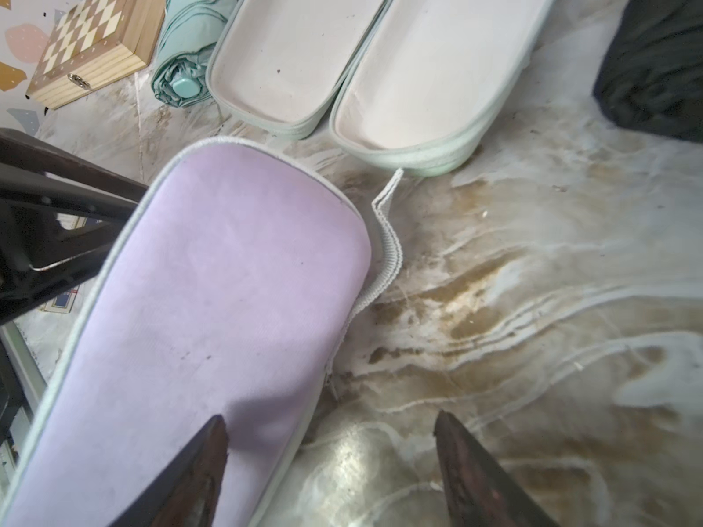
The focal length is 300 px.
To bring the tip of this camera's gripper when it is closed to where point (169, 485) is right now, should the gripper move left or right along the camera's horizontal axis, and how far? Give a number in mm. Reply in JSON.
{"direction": "left", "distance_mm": 35}

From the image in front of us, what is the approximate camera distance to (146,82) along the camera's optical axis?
29.9cm

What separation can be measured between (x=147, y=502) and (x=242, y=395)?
1.48 inches

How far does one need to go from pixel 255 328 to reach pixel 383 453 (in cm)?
7.6

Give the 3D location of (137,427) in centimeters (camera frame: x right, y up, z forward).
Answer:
(-6.3, -4.5, 8.2)

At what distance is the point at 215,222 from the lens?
3.36 inches

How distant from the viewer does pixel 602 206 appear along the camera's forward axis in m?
0.117

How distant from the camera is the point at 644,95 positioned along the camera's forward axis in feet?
0.327

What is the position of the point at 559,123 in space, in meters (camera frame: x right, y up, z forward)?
(0.086, 0.055, 0.130)

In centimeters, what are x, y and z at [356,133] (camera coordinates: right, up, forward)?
(0.2, 6.7, 16.4)

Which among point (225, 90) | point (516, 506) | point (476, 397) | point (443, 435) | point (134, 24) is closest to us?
point (516, 506)

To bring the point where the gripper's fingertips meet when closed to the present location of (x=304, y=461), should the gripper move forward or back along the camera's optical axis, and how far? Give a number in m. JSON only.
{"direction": "forward", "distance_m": 0.041}

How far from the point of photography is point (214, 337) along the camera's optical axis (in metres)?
0.090

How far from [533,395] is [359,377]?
67 millimetres

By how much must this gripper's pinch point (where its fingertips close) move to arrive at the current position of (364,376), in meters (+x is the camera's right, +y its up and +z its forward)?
(0.011, 0.002, 0.040)

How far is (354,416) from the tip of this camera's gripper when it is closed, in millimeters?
40

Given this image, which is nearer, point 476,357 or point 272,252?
point 272,252

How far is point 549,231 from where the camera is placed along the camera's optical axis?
122mm

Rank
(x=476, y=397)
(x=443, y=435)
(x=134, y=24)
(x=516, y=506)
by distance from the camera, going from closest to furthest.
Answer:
1. (x=516, y=506)
2. (x=443, y=435)
3. (x=476, y=397)
4. (x=134, y=24)

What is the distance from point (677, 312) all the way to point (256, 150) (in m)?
0.142

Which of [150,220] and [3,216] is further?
[3,216]

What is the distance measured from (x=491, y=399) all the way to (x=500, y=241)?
5.8 cm

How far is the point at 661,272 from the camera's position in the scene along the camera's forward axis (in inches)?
4.18

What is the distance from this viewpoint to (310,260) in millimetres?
101

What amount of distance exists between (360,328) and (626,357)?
9.4 centimetres

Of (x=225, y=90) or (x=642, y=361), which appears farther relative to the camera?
(x=225, y=90)

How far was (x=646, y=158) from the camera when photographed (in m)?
0.115
